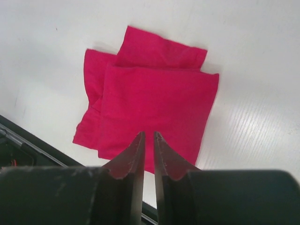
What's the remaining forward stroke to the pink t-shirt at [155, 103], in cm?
approx. 13.6 cm
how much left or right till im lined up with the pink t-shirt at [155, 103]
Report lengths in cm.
right 0.9 cm
